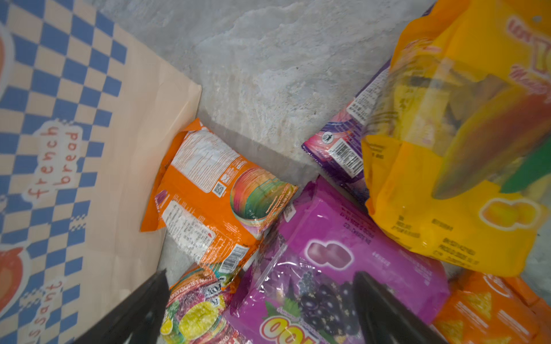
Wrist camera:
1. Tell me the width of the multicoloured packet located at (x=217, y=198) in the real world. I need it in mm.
134 millimetres
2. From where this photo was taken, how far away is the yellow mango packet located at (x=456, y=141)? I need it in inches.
4.8 inches
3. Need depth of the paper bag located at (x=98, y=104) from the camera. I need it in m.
0.135 metres
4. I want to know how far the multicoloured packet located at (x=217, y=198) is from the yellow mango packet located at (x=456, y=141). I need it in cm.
19.1 centimetres
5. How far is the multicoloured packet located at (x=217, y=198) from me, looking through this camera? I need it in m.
0.198 metres
